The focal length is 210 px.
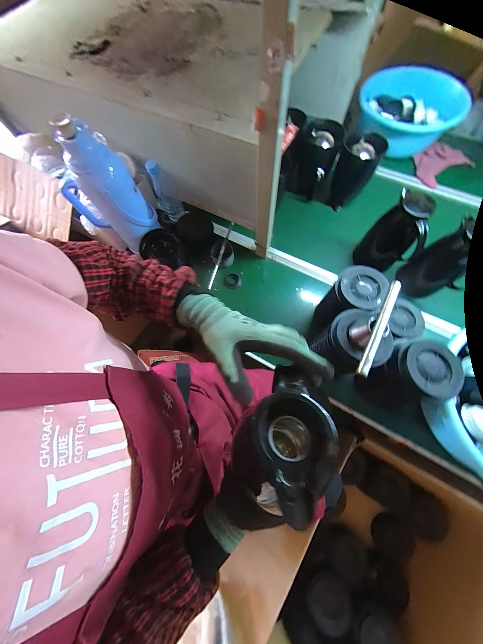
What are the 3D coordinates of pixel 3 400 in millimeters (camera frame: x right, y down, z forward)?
(-167, 55, 148)

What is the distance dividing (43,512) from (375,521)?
1076 millimetres

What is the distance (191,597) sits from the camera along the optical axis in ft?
0.840

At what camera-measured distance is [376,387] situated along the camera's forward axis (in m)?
0.534

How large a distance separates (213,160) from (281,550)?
102.6 centimetres

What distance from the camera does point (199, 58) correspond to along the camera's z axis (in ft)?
1.309

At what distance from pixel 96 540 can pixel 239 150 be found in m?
0.635

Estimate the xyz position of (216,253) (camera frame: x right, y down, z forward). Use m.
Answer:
(-0.087, -0.235, 0.719)

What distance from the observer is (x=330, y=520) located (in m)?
0.785

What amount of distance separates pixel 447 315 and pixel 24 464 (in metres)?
0.848

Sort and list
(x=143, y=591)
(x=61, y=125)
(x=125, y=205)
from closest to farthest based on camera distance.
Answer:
(x=143, y=591) < (x=61, y=125) < (x=125, y=205)

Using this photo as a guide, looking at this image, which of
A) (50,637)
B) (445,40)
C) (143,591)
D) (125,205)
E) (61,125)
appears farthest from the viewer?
(445,40)

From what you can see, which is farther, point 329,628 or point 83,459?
point 329,628

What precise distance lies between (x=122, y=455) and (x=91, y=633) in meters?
0.127

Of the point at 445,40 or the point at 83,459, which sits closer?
the point at 83,459

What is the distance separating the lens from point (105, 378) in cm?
22.3

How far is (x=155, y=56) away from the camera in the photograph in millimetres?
413

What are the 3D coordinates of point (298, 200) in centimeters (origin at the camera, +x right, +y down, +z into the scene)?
(21.3, -45.2, 77.9)

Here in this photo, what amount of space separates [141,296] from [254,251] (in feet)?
1.672

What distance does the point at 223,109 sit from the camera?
42.7cm

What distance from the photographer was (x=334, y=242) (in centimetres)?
84.0

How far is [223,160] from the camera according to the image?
512 millimetres

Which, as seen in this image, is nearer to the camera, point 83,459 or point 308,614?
point 83,459
